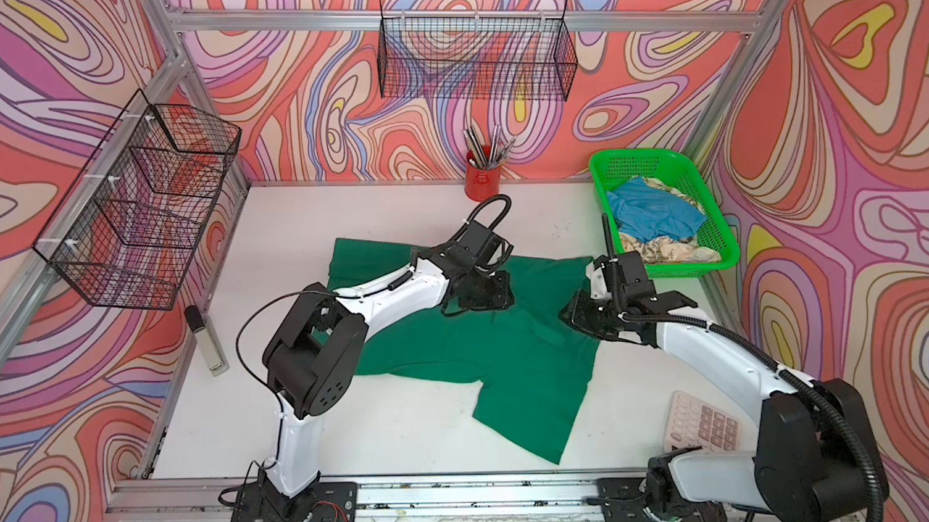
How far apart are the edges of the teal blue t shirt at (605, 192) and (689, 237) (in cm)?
22.2
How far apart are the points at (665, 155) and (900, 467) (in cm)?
76.6
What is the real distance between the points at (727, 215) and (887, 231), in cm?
37.9
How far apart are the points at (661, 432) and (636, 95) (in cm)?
74.3
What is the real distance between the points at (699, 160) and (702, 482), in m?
0.853
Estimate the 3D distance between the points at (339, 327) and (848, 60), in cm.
91.4
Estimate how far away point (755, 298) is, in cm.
96.9
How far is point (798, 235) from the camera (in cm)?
84.7
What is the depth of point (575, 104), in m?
1.115
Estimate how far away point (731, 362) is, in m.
0.511
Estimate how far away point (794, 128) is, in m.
0.866
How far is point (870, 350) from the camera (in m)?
0.703
